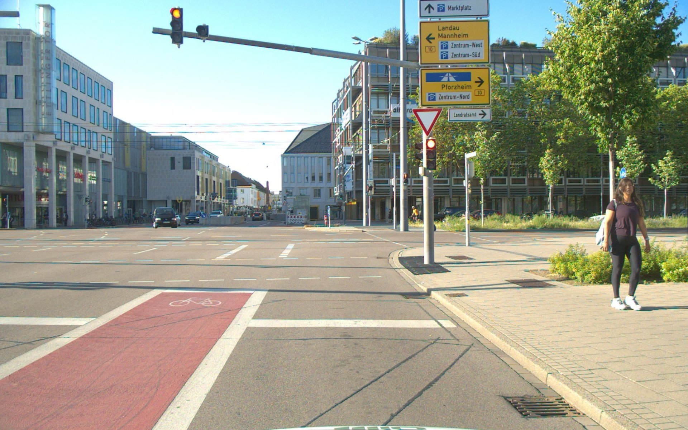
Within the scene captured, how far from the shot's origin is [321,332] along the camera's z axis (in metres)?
7.08

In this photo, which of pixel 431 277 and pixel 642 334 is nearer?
pixel 642 334

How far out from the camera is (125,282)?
11.5 m

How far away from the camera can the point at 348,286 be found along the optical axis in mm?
11304

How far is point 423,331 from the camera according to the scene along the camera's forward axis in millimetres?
7287

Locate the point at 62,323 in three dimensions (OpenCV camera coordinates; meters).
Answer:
(-3.73, 1.38, 7.51)

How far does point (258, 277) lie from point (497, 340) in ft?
23.0

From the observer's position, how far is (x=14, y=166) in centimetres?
6674

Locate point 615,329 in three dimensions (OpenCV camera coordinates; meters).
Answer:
(3.10, 1.31, 6.76)

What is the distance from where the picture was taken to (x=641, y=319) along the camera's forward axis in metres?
7.24

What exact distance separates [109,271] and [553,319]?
407 inches

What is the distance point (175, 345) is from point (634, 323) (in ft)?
17.8

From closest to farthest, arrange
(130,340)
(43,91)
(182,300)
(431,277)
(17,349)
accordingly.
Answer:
(17,349)
(130,340)
(182,300)
(431,277)
(43,91)

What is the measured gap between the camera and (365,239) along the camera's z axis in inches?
1099

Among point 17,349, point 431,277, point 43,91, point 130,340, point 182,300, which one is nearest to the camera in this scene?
point 17,349

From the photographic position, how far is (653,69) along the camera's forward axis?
11702mm

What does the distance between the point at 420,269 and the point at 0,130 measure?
6483 centimetres

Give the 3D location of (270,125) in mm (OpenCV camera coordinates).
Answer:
(-5262, -5435, 38252)

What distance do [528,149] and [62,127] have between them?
58.5m

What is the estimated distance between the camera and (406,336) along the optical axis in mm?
6992

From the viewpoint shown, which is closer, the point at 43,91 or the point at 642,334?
the point at 642,334

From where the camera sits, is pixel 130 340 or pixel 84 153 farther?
pixel 84 153

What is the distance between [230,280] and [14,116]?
210 feet
